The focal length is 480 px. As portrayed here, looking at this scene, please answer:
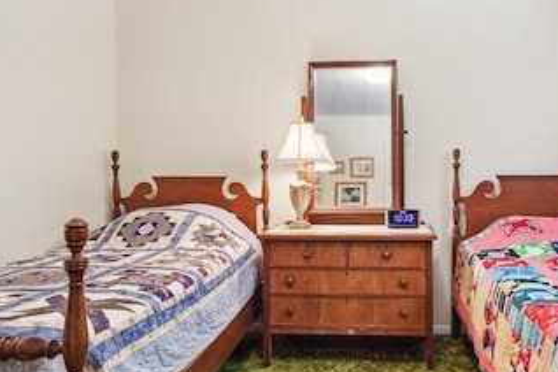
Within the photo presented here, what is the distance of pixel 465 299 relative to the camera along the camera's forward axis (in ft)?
8.34

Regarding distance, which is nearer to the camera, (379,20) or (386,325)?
(386,325)

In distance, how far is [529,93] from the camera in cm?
289

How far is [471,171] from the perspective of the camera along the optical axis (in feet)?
9.76

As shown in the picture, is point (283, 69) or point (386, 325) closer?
point (386, 325)

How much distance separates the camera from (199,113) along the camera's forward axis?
3.39 metres

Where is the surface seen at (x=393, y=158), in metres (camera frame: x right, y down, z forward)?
(0.77, -0.18, 3.02)

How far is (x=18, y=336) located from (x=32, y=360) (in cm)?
12

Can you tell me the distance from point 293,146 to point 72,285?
1.84 meters

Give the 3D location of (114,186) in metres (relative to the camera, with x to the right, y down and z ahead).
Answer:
(-1.06, 0.01, 3.44)

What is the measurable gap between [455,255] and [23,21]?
9.05 feet

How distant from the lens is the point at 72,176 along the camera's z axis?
3149 millimetres

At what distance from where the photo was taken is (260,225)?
10.6 feet

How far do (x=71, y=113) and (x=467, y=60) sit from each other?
2489mm

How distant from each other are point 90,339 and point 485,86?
266 centimetres

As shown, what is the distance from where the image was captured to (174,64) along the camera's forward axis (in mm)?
3431

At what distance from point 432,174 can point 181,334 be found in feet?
6.28

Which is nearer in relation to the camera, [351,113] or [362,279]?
[362,279]

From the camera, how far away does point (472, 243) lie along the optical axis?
2737mm

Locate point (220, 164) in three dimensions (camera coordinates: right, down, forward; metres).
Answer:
(-0.37, -0.15, 3.37)

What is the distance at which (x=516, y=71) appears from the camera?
291cm
